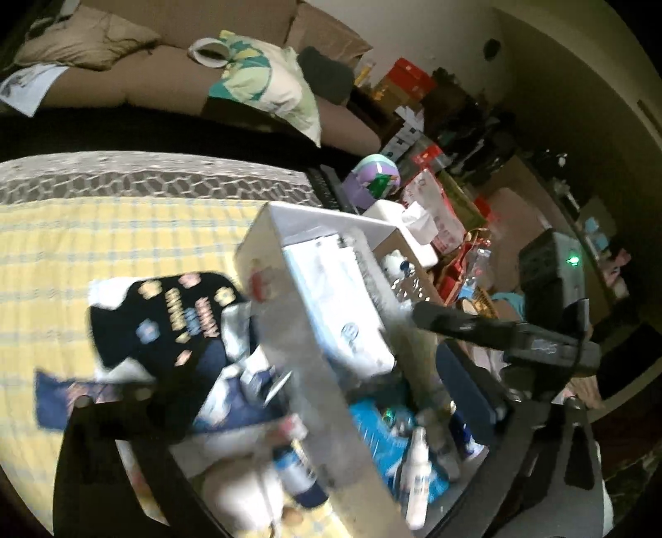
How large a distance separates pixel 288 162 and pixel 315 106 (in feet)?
0.908

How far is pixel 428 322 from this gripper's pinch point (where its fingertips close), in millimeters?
69

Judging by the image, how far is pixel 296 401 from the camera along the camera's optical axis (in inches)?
8.80

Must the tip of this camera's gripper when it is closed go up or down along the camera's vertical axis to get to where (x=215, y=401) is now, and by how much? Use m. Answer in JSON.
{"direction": "down", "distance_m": 0.087}

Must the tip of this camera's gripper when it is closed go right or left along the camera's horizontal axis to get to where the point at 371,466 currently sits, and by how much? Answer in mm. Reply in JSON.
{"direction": "right", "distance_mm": 34}

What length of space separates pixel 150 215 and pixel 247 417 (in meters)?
0.280

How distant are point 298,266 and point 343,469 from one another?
0.228 meters

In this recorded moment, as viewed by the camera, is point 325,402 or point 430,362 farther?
point 430,362

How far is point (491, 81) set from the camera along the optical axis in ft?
6.395

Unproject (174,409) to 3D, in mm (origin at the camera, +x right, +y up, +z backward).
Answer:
(-50, -47, -63)

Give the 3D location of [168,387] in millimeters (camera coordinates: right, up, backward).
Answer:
(-55, -41, -68)

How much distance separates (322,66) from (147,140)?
966 millimetres

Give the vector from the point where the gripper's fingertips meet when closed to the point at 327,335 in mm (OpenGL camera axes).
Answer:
(-2, -38, -141)

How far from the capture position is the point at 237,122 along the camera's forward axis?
2.480ft

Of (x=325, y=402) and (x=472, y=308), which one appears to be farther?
(x=472, y=308)

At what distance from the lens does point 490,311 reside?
0.639 meters

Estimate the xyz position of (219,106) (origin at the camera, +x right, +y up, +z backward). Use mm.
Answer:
(-363, 529, -667)

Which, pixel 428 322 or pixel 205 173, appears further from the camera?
pixel 205 173

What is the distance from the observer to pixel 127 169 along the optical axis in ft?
0.942

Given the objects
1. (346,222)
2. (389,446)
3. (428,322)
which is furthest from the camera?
(346,222)

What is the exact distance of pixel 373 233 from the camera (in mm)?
412

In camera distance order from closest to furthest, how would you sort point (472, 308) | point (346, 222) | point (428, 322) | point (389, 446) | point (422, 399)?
1. point (428, 322)
2. point (389, 446)
3. point (422, 399)
4. point (346, 222)
5. point (472, 308)

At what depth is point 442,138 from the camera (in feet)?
7.172

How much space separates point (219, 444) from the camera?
17.7 cm

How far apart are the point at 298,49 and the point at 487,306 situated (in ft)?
4.697

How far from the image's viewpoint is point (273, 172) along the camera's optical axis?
50.9 centimetres

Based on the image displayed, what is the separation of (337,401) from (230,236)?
0.266m
